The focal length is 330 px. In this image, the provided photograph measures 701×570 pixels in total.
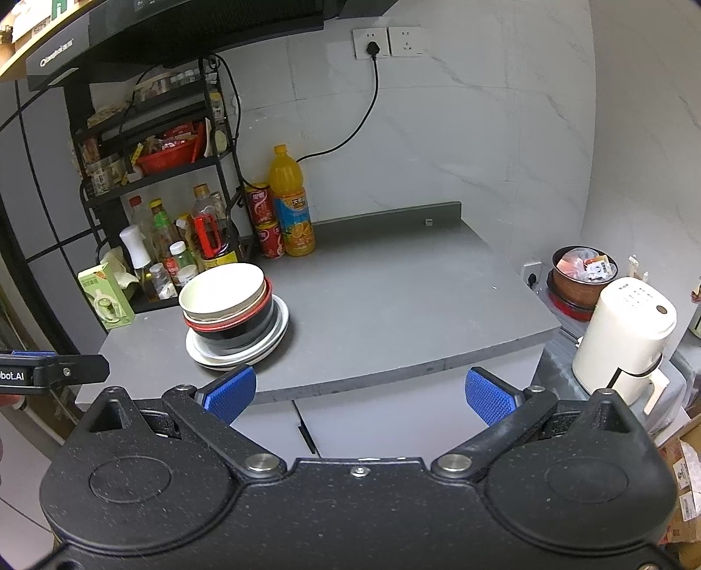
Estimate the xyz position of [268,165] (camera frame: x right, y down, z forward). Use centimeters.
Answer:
(-23.1, -30.1, 74.0)

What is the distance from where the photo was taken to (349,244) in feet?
2.679

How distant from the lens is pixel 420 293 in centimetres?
62.3

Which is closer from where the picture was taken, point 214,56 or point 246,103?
point 214,56

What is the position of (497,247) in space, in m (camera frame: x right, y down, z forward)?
(0.441, -0.130, 0.990)

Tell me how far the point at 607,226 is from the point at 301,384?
3.499ft

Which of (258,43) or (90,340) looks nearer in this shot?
(258,43)

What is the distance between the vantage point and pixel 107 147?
1.939 feet

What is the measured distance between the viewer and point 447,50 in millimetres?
625

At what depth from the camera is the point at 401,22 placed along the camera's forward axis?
0.574 meters

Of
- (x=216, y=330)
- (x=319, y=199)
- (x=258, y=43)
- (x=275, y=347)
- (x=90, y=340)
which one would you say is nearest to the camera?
(x=216, y=330)

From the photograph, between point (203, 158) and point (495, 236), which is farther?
point (495, 236)

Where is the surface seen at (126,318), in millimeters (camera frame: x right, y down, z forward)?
(-566, 74, 627)

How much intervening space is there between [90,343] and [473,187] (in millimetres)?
1500

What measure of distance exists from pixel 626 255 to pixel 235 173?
1.189m

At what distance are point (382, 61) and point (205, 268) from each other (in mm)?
635

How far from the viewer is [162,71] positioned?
518 millimetres

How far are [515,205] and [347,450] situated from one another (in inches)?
32.99

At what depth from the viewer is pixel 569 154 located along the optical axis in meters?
0.827

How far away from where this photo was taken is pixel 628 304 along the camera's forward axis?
51.4 cm

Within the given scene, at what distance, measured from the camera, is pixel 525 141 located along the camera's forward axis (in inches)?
31.20

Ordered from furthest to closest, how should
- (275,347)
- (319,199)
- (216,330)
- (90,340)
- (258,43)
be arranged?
(90,340) > (319,199) > (258,43) > (275,347) > (216,330)

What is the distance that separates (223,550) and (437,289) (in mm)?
623
